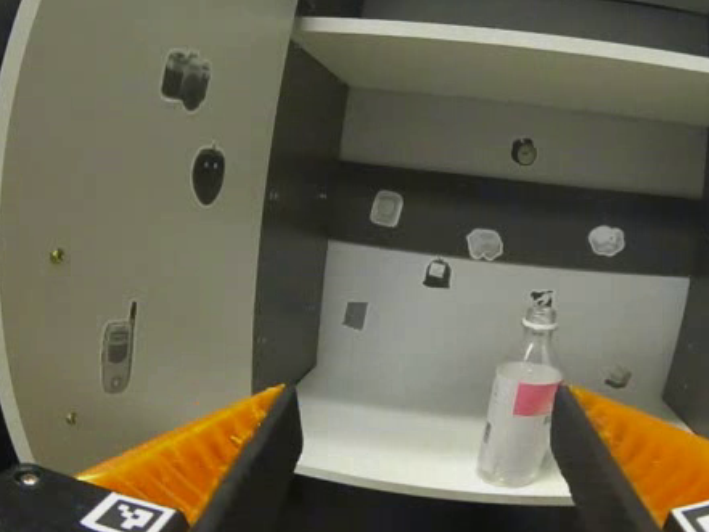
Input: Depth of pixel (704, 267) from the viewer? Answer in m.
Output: Around 0.537 meters.
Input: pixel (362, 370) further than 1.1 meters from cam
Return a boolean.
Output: False
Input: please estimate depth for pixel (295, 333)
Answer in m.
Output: Around 0.609 meters.
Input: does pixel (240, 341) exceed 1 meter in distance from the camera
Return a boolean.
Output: False
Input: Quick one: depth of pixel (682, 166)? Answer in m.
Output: Around 0.565 meters.
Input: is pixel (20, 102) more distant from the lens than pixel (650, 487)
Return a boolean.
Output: True
